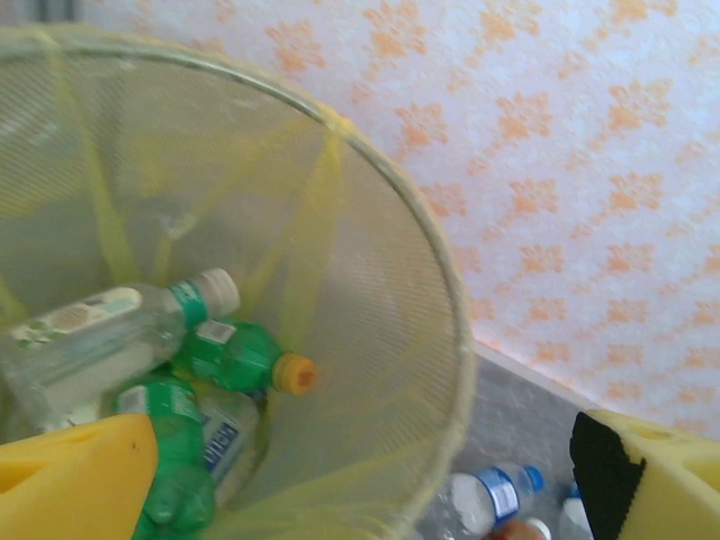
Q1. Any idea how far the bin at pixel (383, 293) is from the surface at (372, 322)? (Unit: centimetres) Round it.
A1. 2

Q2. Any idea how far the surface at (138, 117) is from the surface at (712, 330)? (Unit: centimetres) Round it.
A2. 67

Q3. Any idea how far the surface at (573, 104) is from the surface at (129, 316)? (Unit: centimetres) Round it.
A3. 41

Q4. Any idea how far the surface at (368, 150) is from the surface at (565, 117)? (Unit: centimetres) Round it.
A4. 24

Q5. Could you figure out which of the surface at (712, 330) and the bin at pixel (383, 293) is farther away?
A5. surface at (712, 330)

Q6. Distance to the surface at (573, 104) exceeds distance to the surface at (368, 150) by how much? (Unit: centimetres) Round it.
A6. 13

